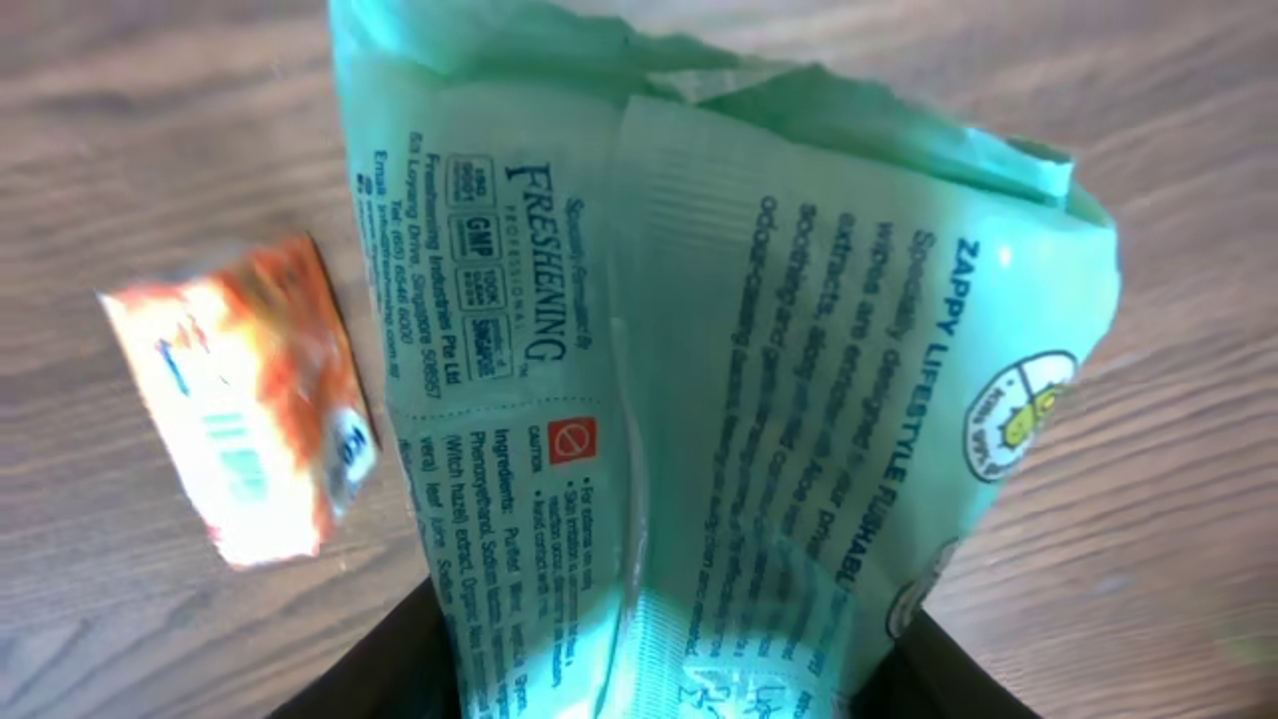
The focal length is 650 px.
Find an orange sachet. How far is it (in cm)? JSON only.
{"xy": [252, 400], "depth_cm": 14.8}
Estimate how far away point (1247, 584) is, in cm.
24.6
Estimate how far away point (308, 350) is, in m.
0.169
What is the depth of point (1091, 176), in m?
0.184
